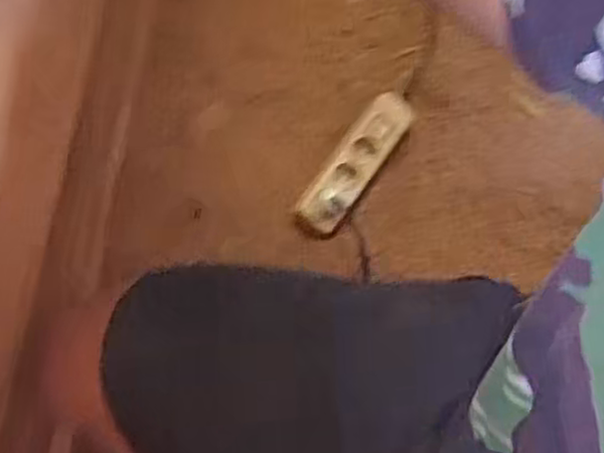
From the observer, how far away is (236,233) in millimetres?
947

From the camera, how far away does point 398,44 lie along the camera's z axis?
107.7 cm

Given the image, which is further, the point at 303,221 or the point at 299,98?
the point at 299,98

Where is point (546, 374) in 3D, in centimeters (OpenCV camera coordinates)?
(12.3, 7.4, 37.3)

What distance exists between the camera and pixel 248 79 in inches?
40.00

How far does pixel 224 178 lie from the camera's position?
3.158 feet

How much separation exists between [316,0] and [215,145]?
313mm

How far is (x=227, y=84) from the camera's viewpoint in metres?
1.006

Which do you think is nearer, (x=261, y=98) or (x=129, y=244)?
(x=129, y=244)

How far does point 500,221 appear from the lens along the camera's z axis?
0.951 m

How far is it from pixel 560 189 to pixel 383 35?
0.342 m

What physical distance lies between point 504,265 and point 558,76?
1.818 feet

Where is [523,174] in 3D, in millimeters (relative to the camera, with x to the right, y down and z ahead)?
(284, -67, 954)

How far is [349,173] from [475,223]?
0.573 ft

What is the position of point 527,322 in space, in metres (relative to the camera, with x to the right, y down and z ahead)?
(0.118, 0.050, 0.390)

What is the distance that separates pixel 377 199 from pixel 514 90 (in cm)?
23.5

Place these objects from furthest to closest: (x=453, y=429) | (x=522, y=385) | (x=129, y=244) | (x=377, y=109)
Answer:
1. (x=377, y=109)
2. (x=129, y=244)
3. (x=453, y=429)
4. (x=522, y=385)

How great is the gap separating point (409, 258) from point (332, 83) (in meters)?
0.280

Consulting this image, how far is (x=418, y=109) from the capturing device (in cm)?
100.9

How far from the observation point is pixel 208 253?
0.926m

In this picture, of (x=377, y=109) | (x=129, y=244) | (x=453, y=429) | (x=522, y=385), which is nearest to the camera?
(x=522, y=385)

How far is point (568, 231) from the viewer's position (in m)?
0.925
